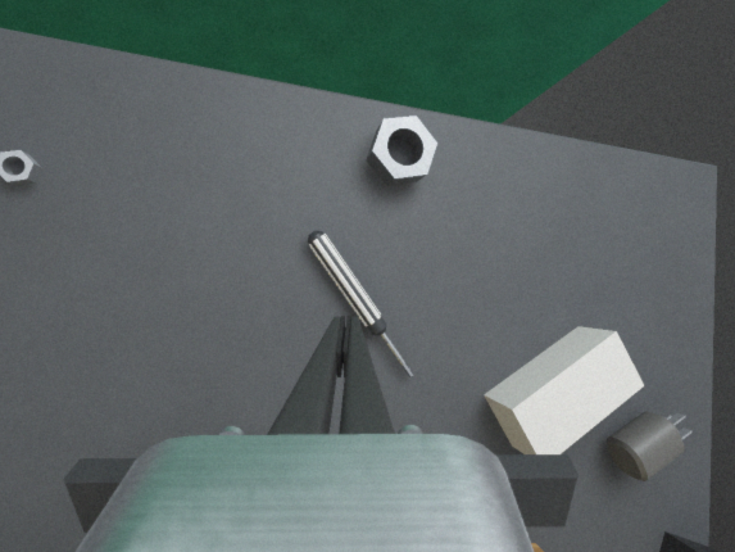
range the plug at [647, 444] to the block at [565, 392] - 3.3 inches
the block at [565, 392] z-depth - 10.4 inches
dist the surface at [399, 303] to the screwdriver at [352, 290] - 1.5 inches
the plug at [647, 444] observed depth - 11.2 inches
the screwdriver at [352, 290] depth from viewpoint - 10.2 inches
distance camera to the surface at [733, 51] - 48.0 inches
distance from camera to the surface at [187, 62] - 24.6 inches
